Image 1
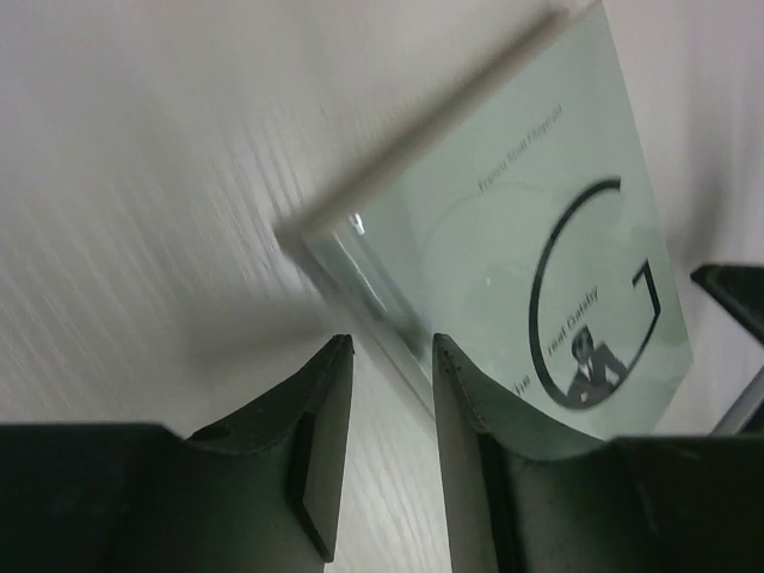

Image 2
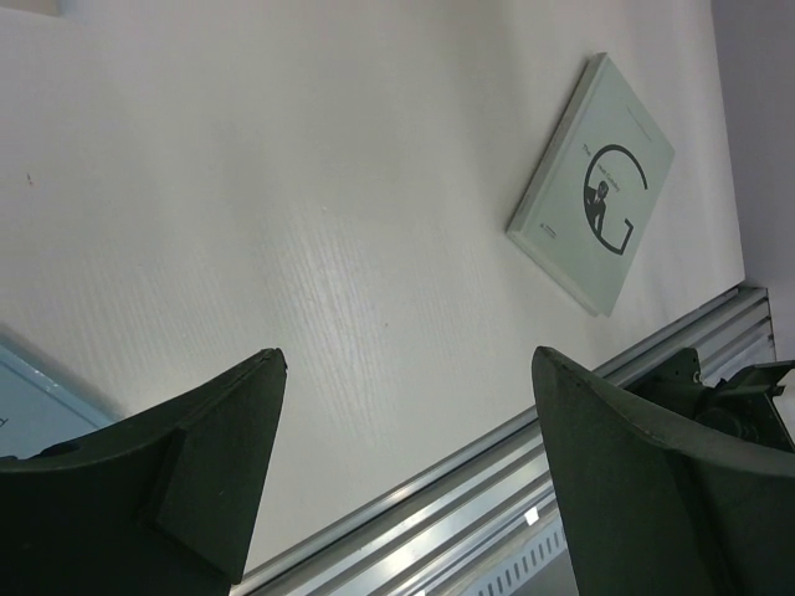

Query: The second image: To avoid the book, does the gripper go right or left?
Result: Left.
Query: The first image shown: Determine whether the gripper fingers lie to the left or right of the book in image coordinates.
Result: Left.
